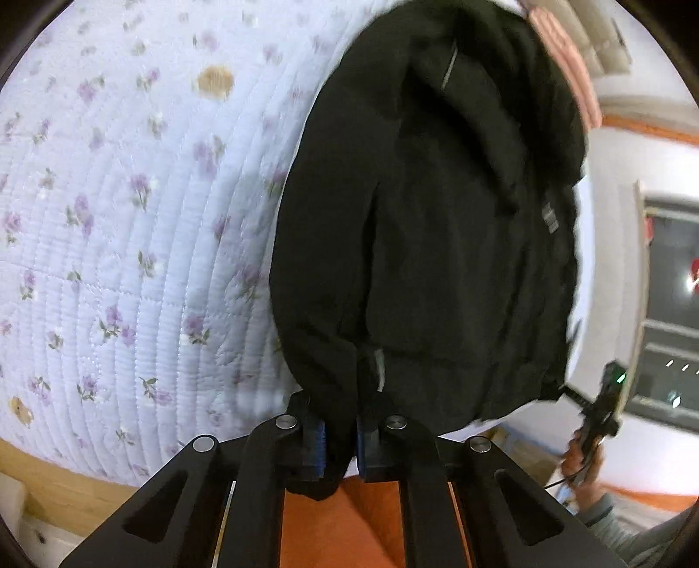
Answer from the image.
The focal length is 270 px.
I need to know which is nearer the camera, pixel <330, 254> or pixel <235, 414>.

Pixel <330, 254>

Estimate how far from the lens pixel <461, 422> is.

0.237 meters

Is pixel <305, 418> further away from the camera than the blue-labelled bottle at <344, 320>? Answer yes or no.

Not in this picture

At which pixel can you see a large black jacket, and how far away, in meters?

<437, 219>, 0.165 meters

